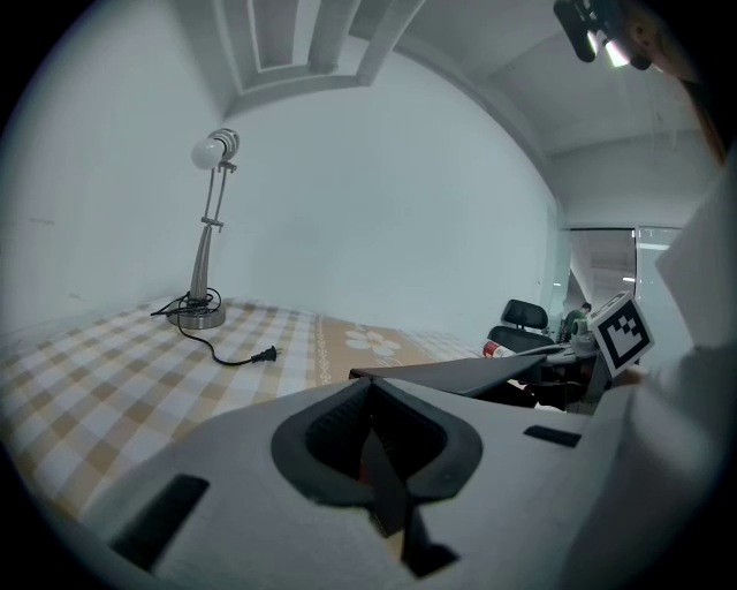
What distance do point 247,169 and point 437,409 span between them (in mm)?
787

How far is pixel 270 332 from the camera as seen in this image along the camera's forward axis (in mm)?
407

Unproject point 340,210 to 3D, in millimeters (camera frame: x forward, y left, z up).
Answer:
(597, 102, 306)

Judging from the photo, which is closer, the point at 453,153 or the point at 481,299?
the point at 453,153

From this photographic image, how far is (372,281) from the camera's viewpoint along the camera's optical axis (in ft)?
2.225

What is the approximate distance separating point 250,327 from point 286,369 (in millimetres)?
203

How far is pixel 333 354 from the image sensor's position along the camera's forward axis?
0.385m

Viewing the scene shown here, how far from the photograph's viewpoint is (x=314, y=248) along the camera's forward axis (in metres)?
0.591

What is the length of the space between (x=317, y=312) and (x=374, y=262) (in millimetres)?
293

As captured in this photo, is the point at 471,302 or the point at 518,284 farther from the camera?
the point at 518,284

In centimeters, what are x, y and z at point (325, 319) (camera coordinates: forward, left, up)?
(61.4, 15.5, -9.6)

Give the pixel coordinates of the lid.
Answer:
(460,375)

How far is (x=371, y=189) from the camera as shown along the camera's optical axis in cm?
62.0

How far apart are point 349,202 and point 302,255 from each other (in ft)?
0.864

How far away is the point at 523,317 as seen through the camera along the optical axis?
38.92 inches

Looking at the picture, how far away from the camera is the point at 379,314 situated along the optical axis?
708 mm

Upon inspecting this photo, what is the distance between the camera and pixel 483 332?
3.160 feet

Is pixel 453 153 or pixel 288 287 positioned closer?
pixel 288 287
